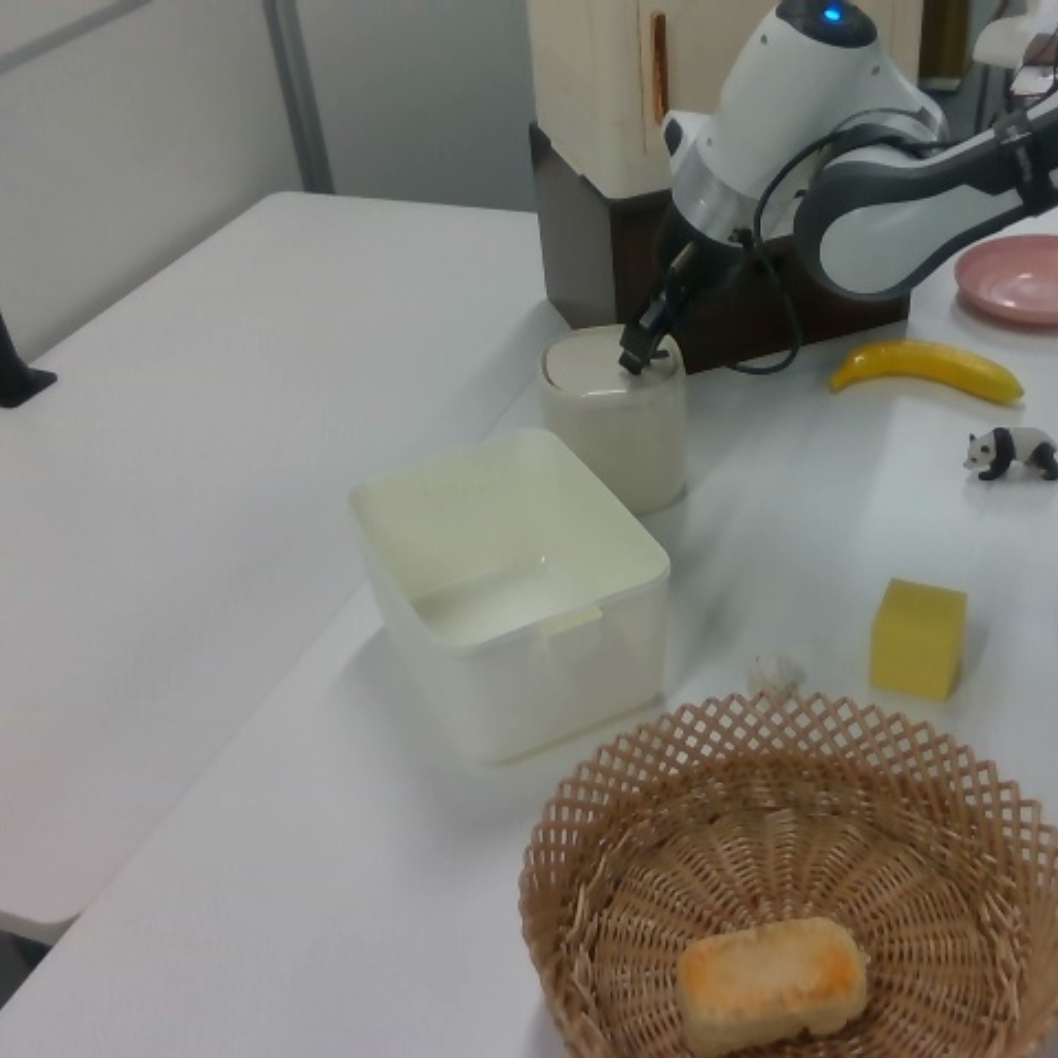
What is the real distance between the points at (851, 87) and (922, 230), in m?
0.123
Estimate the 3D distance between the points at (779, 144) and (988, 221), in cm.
16.4
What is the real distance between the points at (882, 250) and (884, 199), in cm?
3.3
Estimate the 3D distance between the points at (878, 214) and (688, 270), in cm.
20.8
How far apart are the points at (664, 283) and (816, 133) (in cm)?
18.2
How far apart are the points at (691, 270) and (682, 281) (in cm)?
1.3
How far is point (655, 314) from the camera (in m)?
1.083
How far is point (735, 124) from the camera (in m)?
0.962
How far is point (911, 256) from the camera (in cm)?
90.3
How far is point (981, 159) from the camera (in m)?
0.861
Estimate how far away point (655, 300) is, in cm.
108.5
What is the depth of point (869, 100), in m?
0.945
